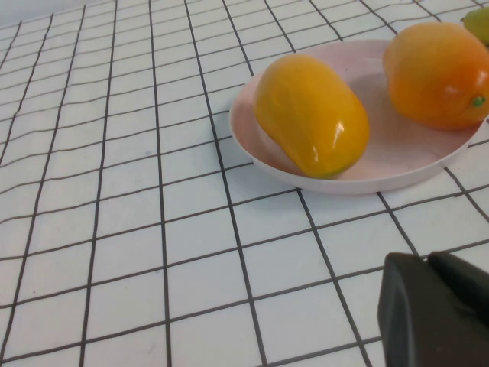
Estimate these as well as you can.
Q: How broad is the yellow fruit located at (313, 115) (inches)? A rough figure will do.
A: 2
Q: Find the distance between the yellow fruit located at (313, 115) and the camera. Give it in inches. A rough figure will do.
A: 11
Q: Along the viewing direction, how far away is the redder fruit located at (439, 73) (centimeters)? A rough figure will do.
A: 29
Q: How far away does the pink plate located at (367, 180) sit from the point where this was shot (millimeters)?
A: 282
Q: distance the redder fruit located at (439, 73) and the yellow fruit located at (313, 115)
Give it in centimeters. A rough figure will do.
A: 8
